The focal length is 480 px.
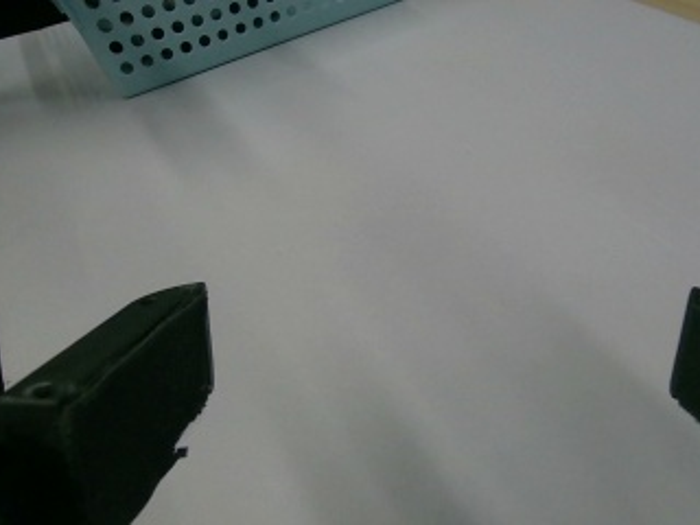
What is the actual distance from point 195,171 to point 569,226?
223 millimetres

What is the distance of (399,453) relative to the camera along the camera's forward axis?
172 mm

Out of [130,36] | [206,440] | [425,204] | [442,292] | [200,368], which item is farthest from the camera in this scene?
[130,36]

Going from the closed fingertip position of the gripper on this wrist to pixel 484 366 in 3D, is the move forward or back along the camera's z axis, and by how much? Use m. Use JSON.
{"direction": "forward", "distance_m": 0.078}

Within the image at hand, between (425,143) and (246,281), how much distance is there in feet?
0.452

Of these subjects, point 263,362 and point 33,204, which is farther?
point 33,204

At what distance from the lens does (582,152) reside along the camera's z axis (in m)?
0.265

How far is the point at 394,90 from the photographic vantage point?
0.336 metres

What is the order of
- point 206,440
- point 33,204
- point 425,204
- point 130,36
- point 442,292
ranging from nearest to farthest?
point 206,440 < point 442,292 < point 425,204 < point 33,204 < point 130,36

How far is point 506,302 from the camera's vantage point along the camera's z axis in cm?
20.7

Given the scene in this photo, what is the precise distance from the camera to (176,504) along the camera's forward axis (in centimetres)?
17.5

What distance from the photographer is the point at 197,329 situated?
0.084m

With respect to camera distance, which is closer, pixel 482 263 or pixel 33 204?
pixel 482 263

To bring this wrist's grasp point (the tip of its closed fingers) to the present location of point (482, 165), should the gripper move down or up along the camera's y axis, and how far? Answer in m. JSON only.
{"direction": "up", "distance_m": 0.063}

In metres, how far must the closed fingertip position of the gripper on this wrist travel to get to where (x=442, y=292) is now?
0.108

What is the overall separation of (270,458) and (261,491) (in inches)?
0.45

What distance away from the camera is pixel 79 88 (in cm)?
40.4

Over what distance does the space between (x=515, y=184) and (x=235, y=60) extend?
0.852 ft

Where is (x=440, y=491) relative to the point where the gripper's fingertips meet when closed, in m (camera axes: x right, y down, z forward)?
(0.012, 0.073, 0.050)

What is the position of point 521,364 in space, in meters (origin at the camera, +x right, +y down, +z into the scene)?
(0.070, 0.041, 0.187)

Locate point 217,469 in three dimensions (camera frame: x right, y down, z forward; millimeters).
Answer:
(-48, 77, 180)

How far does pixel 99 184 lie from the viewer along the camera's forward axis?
0.312 meters

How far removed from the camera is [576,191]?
0.804 ft

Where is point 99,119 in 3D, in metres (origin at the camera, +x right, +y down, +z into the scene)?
(-0.183, -0.106, 0.367)

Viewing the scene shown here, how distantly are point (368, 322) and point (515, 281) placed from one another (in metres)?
0.070

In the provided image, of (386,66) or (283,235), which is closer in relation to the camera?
(283,235)

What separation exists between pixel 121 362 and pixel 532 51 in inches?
14.59
